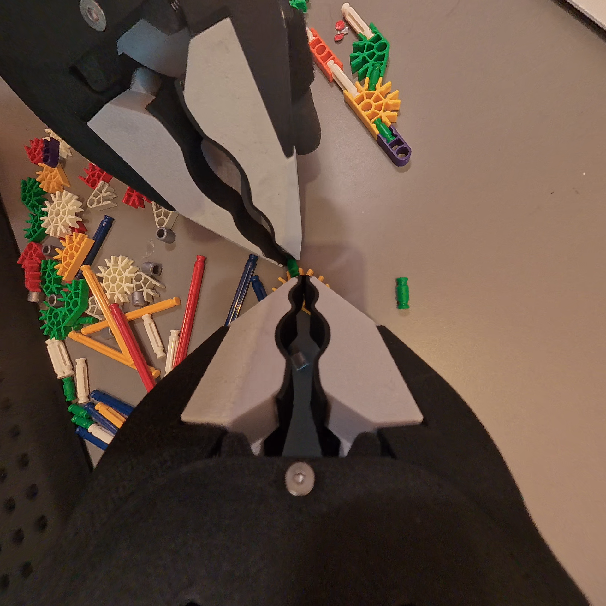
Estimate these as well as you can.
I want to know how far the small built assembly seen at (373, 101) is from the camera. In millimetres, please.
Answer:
156 millimetres.
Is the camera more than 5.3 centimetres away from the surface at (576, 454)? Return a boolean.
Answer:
True
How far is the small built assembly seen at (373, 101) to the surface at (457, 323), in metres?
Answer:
0.141 metres.
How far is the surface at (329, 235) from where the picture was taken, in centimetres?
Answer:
16.0 centimetres.
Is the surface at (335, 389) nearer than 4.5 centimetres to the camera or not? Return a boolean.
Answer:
False
